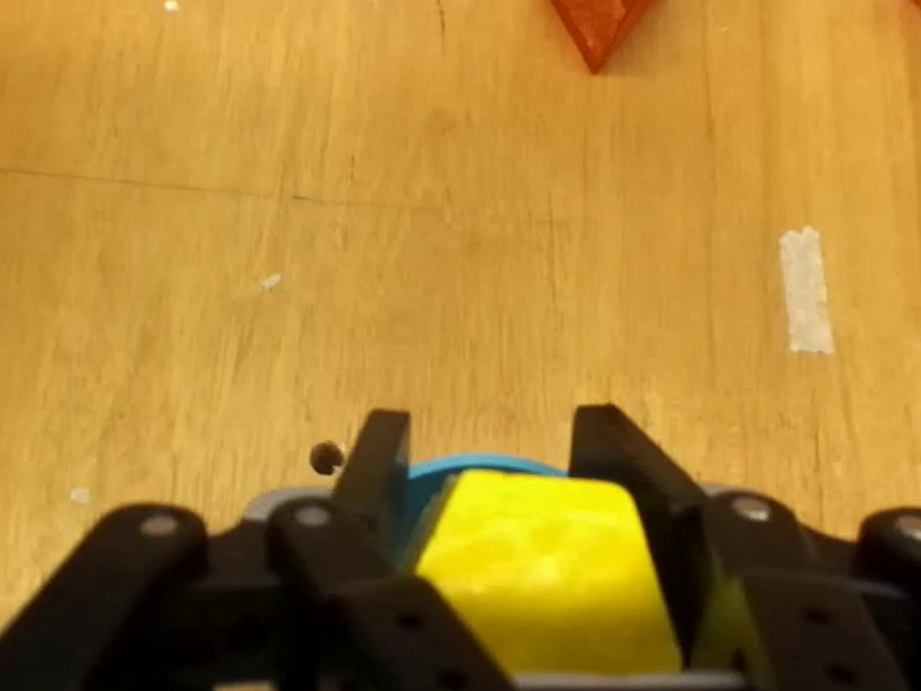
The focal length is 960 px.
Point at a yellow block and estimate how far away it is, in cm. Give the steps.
Pixel: (538, 554)
Edges: (417, 570), (655, 574)
Size in the image = sqrt((655 - 417)^2 + (574 - 570)^2) = 238 px
True size ≈ 3.3 cm
Distance = focal length * true size / size in the image = 960 * 3.3 / 238 = 13.3 cm
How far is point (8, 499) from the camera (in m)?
0.264
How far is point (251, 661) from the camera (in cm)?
11.9
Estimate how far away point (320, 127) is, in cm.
30.2
